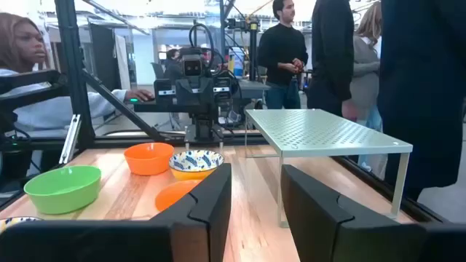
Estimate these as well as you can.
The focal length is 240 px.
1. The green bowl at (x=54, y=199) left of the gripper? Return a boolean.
true
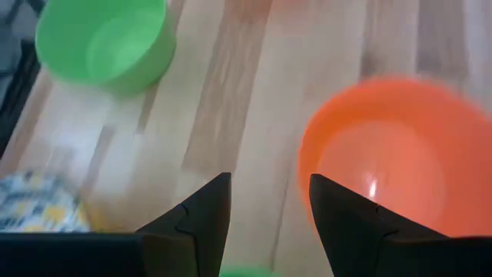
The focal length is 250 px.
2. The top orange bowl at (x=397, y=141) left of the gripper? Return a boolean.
false
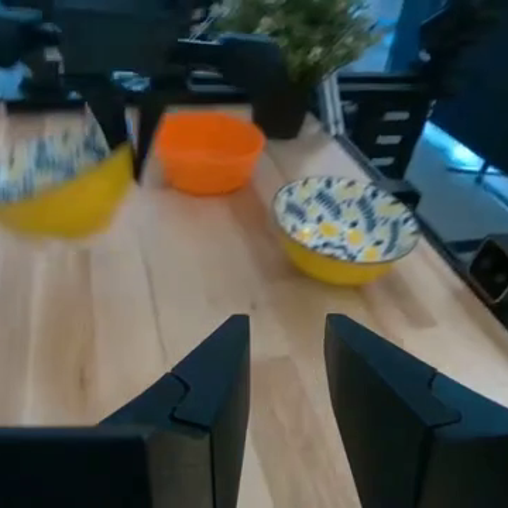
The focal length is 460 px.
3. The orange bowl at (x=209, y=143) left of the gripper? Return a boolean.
true
